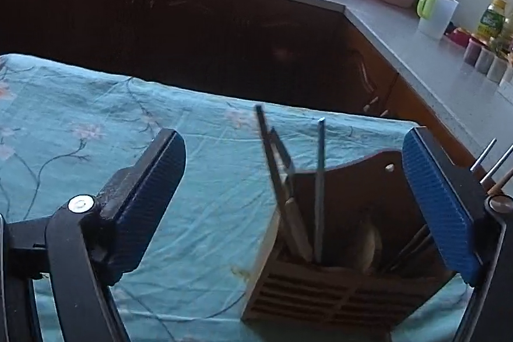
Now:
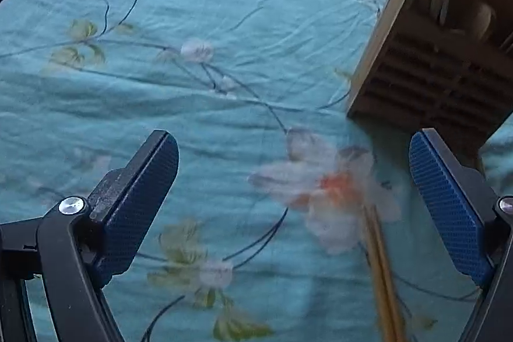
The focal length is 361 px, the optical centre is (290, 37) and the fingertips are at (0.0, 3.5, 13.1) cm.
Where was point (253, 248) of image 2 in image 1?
out of view
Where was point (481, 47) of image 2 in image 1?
[366, 277]
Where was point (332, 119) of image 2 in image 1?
[225, 327]
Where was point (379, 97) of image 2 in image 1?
[268, 311]
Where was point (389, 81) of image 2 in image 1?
[274, 302]
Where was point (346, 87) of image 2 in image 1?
[242, 288]
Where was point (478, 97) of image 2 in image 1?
[374, 307]
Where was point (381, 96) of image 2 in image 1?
[269, 311]
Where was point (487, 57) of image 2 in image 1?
[374, 282]
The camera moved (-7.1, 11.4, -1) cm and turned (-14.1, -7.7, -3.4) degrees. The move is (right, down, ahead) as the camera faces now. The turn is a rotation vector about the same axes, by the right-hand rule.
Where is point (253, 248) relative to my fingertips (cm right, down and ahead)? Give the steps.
Same point in image 1: out of view, so can't triangulate
Estimated depth ≈ 19.7 cm
Right of the camera ≈ -2.3 cm
Down from the camera ≈ 13.1 cm
From the fingertips = (right, down, depth) − fingertips = (-2.3, 13.1, 19.7) − (0.0, 3.5, 13.1) = (-2.3, 9.6, 6.6) cm
Between the fingers? no
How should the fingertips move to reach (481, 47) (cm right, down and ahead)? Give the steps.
Same point in image 1: (366, 277)
Lens distortion: too large to triangulate
Estimated depth ≈ 25.2 cm
Right of the camera ≈ 14.9 cm
Down from the camera ≈ 0.8 cm
From the fingertips = (right, down, depth) − fingertips = (14.9, 0.8, 25.2) − (0.0, 3.5, 13.1) = (14.9, -2.7, 12.1) cm
Between the fingers? no
